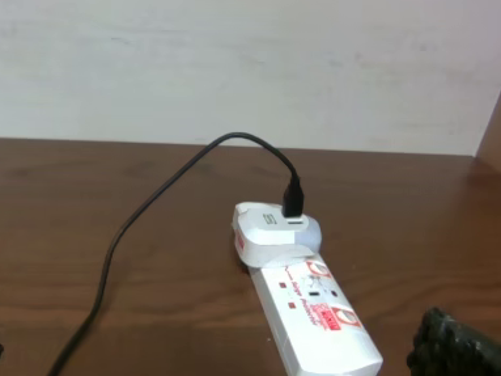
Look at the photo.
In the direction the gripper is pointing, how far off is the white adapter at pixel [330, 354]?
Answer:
14.3cm
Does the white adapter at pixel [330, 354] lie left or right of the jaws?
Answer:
right
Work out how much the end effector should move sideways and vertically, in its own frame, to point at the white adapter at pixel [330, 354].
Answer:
right: 9.2cm; down: 13.8cm
